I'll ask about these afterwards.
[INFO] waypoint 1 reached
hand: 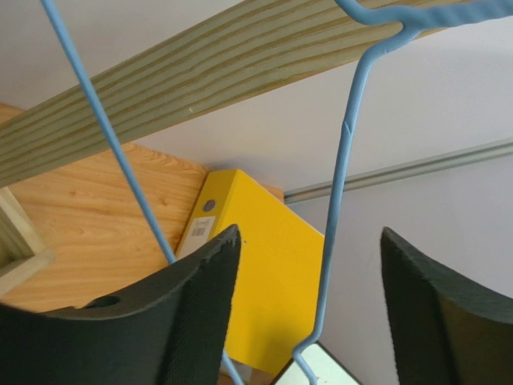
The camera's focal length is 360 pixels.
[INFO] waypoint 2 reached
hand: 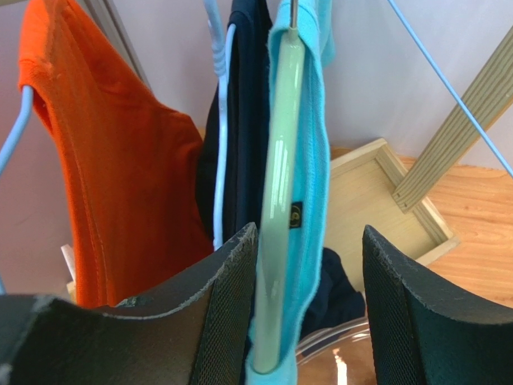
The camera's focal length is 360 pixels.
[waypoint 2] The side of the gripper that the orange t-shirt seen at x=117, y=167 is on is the left.
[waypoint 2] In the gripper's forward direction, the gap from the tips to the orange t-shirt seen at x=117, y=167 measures 130mm.
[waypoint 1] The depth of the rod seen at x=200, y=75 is 211mm.
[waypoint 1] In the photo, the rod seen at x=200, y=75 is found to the left of the gripper.
